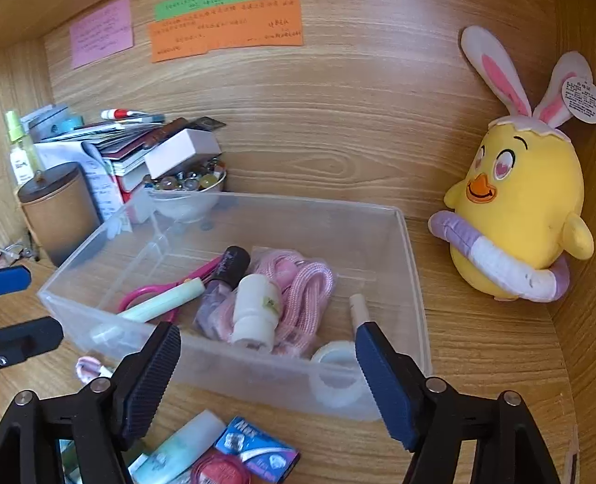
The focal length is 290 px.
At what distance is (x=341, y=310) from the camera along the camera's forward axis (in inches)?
9.70

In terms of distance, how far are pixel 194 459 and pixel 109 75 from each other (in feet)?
1.623

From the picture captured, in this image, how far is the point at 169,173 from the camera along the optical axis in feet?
1.064

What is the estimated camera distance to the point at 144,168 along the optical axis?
13.08 inches

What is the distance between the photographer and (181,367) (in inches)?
6.27

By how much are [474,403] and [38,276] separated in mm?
444

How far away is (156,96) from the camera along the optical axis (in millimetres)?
340

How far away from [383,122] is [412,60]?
0.087 metres

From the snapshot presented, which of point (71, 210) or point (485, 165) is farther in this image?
point (71, 210)

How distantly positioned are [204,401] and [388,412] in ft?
0.484

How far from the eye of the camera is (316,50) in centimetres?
27.6

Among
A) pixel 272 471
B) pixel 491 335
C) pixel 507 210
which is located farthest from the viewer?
pixel 491 335

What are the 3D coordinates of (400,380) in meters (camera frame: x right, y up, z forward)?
(0.032, -0.041, 0.076)

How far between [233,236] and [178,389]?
0.517 feet

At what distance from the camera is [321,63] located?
284 mm

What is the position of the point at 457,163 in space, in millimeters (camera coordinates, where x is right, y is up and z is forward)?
(201, 98, 312)

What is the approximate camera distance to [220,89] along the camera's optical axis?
32.4 cm

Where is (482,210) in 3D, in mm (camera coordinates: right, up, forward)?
(162, 28, 214)

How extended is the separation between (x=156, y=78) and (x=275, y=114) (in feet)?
0.601

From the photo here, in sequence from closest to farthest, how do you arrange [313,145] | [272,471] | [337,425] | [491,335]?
1. [272,471]
2. [337,425]
3. [491,335]
4. [313,145]

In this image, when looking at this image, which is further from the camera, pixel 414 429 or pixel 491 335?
pixel 491 335

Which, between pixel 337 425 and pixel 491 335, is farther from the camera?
pixel 491 335

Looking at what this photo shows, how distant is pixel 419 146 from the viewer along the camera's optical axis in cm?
31.5
